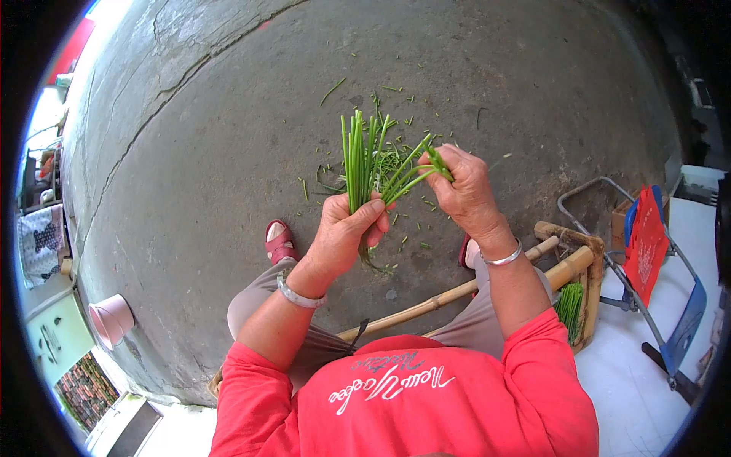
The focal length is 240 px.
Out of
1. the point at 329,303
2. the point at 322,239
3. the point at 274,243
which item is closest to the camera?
the point at 322,239

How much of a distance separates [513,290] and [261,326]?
1.073ft

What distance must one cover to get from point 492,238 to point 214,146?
0.893 metres

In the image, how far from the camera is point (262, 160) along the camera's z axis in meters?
0.686

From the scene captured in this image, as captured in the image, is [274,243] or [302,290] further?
[274,243]

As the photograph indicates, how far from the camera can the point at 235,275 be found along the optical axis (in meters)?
0.765

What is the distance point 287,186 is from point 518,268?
0.673m

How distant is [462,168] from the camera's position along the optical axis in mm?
234

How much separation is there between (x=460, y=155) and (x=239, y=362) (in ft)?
1.229

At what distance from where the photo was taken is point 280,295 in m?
0.275

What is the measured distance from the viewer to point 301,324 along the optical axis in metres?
0.282

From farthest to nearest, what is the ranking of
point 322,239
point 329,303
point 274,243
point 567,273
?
point 329,303 → point 274,243 → point 567,273 → point 322,239

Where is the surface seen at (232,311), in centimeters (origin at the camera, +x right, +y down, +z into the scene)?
(-24.4, 13.3, 33.2)

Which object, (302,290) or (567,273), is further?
(567,273)

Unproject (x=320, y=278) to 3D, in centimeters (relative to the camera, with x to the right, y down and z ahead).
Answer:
(-6.6, 5.5, 27.8)

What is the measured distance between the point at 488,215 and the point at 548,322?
0.177m

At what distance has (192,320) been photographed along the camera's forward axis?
81.8 cm

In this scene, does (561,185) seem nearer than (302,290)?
No

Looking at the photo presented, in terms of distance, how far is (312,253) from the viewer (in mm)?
273

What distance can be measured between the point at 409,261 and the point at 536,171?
1.932 feet

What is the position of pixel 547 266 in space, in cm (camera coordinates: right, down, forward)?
(69.9, 13.7, 76.4)

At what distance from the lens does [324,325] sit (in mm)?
799

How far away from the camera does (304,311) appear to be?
0.919ft
